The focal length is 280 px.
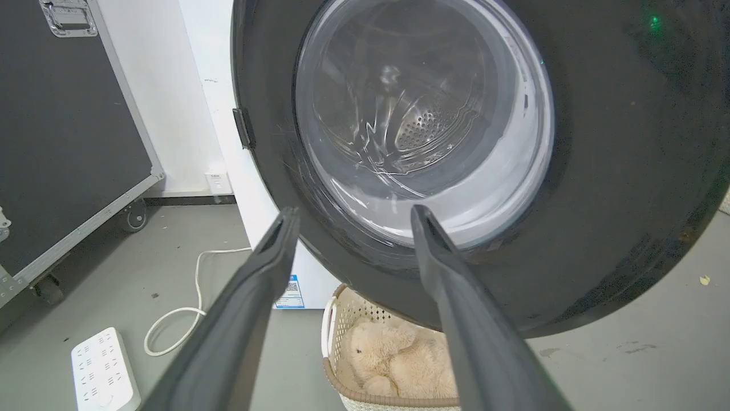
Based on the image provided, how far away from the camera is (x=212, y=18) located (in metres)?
0.367

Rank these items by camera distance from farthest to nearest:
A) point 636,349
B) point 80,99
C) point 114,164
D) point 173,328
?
point 114,164 → point 80,99 → point 173,328 → point 636,349

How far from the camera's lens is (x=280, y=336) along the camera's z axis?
2.060ft

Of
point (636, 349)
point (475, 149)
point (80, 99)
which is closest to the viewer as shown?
point (475, 149)

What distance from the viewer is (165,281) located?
81.3 centimetres

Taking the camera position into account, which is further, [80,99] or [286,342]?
[80,99]

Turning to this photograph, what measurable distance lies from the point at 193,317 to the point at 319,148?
0.561 metres

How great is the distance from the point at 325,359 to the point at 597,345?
0.572m

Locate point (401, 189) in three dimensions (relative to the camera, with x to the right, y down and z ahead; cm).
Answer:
(6.9, -1.5, 50.6)

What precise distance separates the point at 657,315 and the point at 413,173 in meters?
0.673

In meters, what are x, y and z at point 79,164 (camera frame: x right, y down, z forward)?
(-0.844, -0.099, 0.795)

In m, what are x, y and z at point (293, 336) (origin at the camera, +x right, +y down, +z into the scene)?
(-0.156, 0.313, 0.625)

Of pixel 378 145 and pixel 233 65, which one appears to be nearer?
pixel 233 65

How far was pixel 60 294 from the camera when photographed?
0.752m

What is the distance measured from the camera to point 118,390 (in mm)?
515

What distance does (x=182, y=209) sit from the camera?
1.190 meters

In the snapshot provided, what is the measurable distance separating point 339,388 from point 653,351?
653mm

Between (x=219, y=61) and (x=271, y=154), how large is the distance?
147mm

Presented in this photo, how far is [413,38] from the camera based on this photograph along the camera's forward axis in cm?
39.8

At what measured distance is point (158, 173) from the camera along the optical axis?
1107 millimetres

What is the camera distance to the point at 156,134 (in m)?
1.047

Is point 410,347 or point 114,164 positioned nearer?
point 410,347

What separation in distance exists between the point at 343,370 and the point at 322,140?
0.385 m
